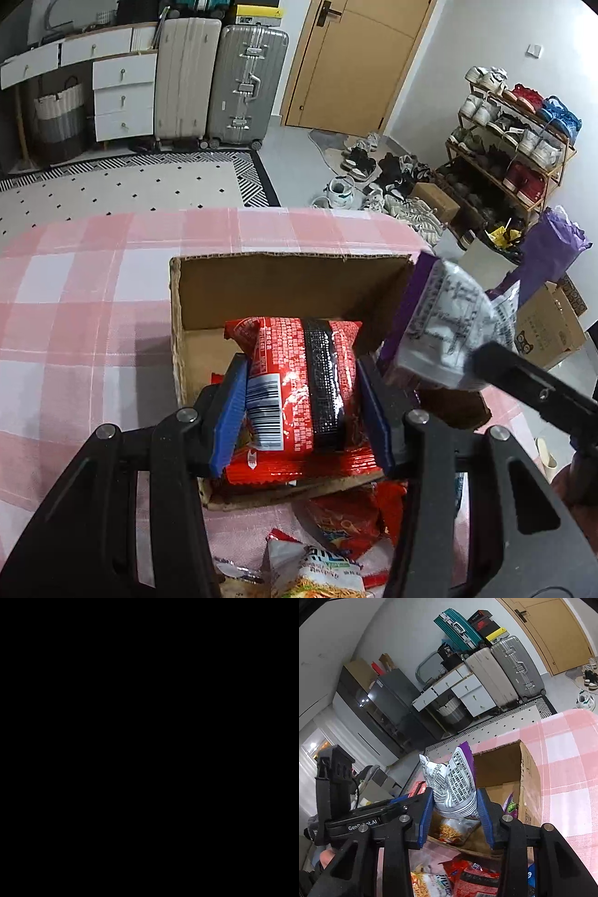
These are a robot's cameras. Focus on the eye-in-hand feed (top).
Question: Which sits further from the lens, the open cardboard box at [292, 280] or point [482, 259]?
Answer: Point [482, 259].

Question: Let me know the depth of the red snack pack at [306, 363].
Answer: About 0.107 metres.

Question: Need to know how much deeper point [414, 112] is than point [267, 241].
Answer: About 1.466 metres.

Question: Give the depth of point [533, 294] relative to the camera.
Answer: About 1.013 metres.

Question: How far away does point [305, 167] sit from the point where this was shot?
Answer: About 1.530 metres.

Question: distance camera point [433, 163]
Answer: About 1.823 metres.

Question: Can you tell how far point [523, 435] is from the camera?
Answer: About 0.274 metres.

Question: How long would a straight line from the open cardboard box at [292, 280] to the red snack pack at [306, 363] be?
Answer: About 0.131 metres.

